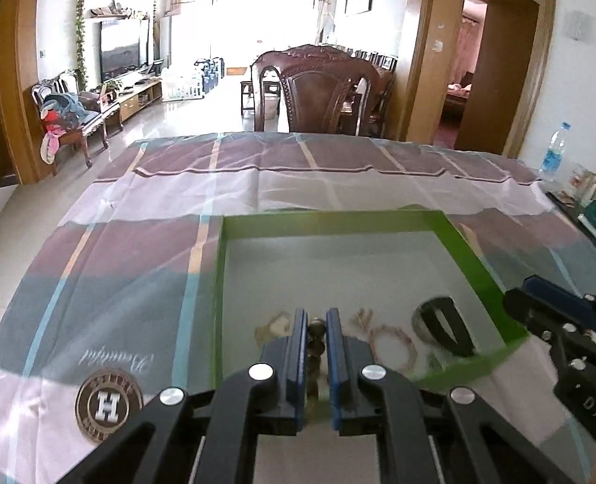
[request] Find the depth of the cloth at (109, 403). Reply in plain English.
[reply] Roughly 19.9 cm.
[request] Estimate the distance between the camera and the wooden chair at (319, 91). Reply in plain English.
[reply] Roughly 91.7 cm from the viewpoint.
[request] Could you estimate how far the green-rimmed tray at (333, 220) is from the camera? Reply in plain English.
[reply] It's roughly 33.0 cm from the lens.
[request] how far is it the wooden chair at (319, 91) to the cloth at (109, 403)
Reply in plain English.
[reply] Roughly 102.1 cm.
[request] How far is point (224, 112) to the green-rimmed tray at (333, 220)? Reply in plain English.
[reply] Roughly 360.4 cm.
[request] Please identify which of point (224, 112) and point (448, 225) is nearest the camera. Reply in plain English.
[reply] point (448, 225)
